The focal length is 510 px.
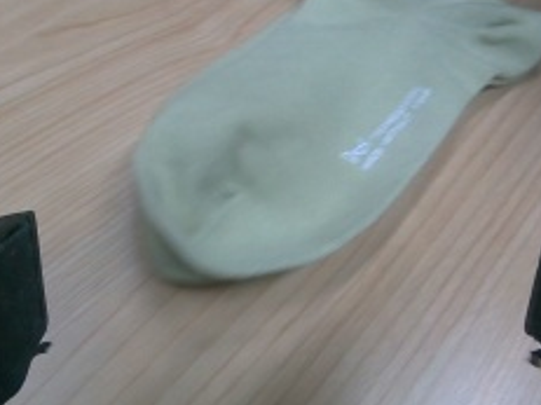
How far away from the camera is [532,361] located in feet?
0.491

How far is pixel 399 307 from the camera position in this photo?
15.2 cm

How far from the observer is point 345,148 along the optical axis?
174 millimetres

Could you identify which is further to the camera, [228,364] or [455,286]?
[455,286]

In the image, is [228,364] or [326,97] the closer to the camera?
[228,364]

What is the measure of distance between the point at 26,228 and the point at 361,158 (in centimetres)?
11.9

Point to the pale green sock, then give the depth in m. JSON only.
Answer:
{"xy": [329, 134], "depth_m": 0.173}

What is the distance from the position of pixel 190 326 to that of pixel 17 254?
0.226 ft

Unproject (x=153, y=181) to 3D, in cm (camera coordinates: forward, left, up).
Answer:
(14.4, 3.4, 0.6)

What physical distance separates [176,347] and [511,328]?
9.9cm

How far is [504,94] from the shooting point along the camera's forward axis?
0.209m

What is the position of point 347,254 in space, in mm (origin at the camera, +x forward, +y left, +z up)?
(159, -24, -16)

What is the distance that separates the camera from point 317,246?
0.158 meters

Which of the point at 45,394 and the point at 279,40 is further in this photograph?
the point at 279,40

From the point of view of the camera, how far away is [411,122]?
18.7 cm

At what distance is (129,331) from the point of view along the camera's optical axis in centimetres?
13.5

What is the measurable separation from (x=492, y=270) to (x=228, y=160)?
9.1cm

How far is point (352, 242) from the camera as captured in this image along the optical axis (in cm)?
16.1
